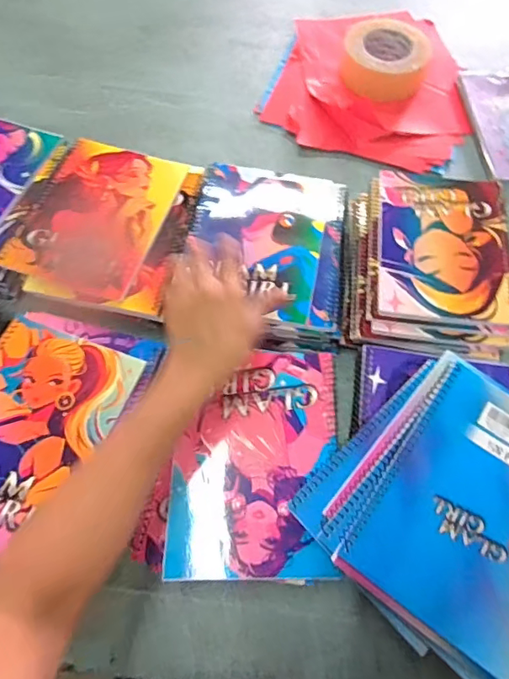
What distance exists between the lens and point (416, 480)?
0.418 m

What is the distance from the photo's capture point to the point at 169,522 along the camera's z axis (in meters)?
0.454

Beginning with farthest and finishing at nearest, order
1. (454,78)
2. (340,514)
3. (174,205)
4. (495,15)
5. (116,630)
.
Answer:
(495,15), (454,78), (174,205), (116,630), (340,514)

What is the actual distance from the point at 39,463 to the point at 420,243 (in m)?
0.451

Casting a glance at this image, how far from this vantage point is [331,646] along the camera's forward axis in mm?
478

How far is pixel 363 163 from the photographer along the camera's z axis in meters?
0.705

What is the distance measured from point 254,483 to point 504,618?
21.5 centimetres

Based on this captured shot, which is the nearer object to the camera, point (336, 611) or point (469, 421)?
point (469, 421)

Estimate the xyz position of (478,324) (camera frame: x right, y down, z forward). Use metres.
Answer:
(0.236, -0.016, 0.526)

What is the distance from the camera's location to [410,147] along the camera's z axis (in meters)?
0.718

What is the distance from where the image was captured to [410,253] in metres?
0.562

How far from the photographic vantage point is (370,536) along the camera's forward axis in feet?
1.327

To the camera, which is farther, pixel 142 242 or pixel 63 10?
pixel 63 10

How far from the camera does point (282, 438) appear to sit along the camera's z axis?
477 millimetres

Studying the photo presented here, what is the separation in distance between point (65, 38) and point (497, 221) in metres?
0.766

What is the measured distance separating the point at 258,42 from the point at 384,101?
0.236 m

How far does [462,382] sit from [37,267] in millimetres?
457

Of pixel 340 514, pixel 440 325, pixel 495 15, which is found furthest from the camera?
pixel 495 15

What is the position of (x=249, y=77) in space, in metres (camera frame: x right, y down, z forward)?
(-0.008, -0.412, 0.786)

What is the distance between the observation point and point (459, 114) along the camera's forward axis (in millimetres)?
761

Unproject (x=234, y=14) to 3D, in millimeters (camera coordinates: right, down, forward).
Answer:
(-34, -555, 850)

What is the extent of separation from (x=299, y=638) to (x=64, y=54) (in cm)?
89.9

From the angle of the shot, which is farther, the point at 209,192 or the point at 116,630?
the point at 209,192
